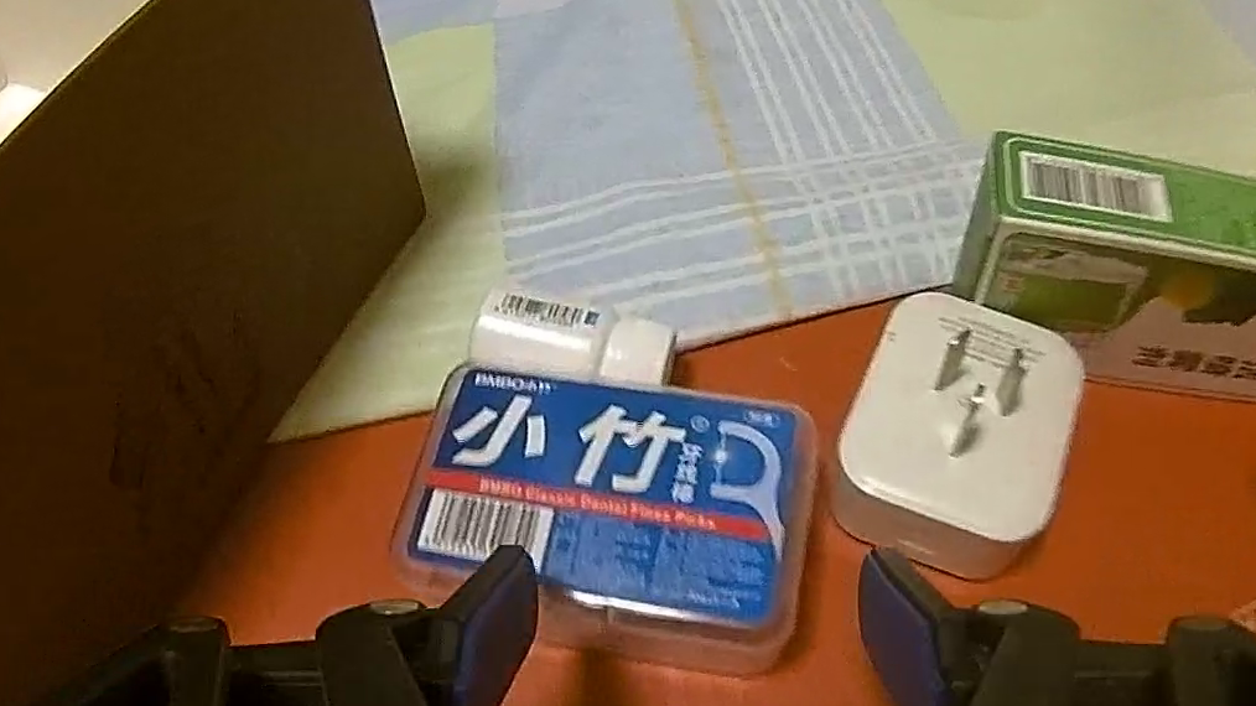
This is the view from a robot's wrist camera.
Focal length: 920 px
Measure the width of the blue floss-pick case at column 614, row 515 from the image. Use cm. I'd put it at 5.7 cm.
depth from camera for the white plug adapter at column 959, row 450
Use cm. Approximately 19.3 cm.
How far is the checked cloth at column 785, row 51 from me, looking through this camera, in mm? 305 mm or so.
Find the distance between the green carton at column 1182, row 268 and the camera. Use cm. The camera is 19.6 cm from the green carton at column 1182, row 268.
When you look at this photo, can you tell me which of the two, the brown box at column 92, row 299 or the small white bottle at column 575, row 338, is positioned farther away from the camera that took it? The small white bottle is further.
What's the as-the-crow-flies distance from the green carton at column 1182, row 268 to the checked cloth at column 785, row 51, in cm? 16.1 cm
